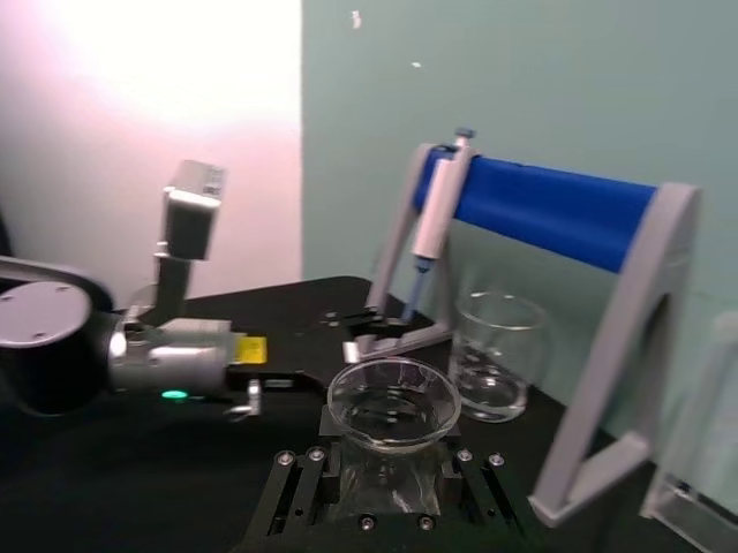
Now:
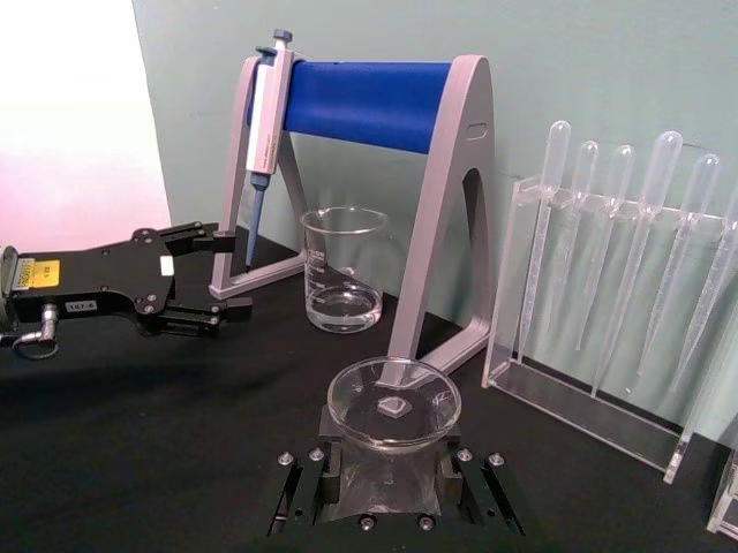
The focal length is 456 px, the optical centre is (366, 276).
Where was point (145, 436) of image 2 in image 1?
hidden
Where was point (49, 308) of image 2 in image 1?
[254, 383]
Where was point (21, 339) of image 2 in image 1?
[232, 409]
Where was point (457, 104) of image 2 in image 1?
[662, 231]
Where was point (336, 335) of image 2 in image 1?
[474, 421]
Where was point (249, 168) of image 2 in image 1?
[415, 251]
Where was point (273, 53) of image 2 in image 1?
[454, 149]
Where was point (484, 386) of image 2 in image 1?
[644, 515]
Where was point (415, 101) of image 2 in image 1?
[608, 218]
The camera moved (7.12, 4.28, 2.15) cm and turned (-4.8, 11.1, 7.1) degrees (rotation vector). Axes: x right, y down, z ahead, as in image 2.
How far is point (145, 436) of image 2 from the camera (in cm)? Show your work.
In image 1: hidden, so can't triangulate
Depth: about 34.9 cm
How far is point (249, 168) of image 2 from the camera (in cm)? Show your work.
In image 1: (415, 251)
Lens distortion: small
Corrected for the turn = (415, 251) rotated by (4.8, -11.1, -7.1) degrees = (321, 212)
Disparity in x = 321 - 249 = 72 px
Pixels from centre = 321 - 366 = -45 px
Depth = (focal length * move right - pixels from centre * move ahead) / disparity = (456 * 7.12 - (-45) * 2.15) / 72 = (3246.72 - (-96.75)) / 72 = 3343.47 / 72 = 46.4 cm
